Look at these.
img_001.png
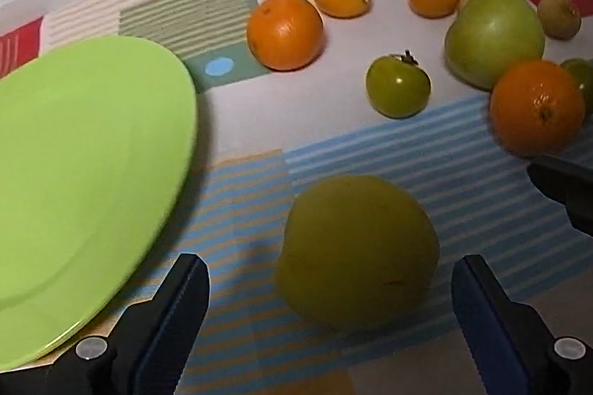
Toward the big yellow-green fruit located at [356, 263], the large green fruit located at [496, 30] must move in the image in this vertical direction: down.
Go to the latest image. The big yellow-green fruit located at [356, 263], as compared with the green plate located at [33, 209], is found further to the right in the image.
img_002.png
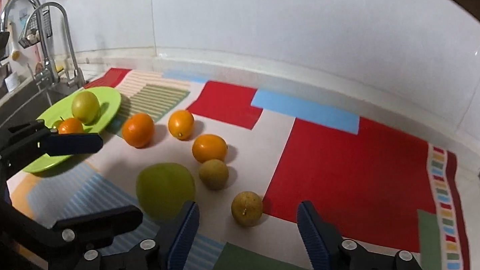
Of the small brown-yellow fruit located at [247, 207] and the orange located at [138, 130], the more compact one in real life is the small brown-yellow fruit.
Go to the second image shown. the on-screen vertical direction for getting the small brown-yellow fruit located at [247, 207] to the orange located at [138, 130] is up
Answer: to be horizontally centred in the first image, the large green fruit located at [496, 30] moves left.
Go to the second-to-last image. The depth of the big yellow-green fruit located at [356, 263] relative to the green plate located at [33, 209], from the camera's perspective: closer.
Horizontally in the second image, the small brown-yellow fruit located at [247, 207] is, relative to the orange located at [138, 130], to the right.
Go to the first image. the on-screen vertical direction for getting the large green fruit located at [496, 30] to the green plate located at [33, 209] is down
